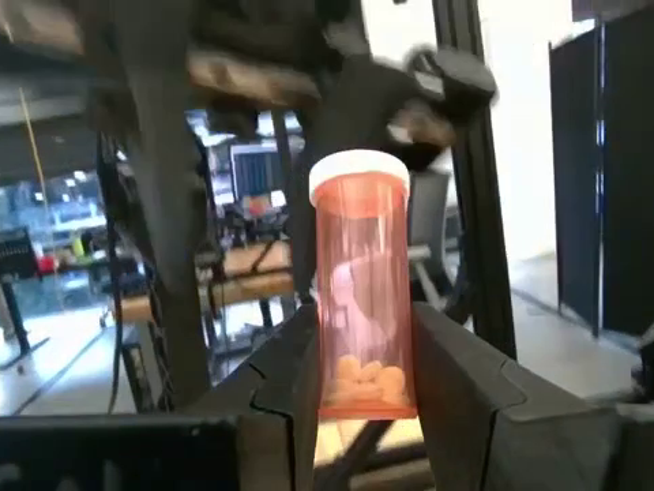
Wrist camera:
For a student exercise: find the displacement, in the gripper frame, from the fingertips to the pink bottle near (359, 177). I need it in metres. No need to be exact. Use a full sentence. Expressed in the hand's own frame, the displacement to the pink bottle near (359, 177) is 0.00 m left, 0.04 m up and 0.01 m forward.
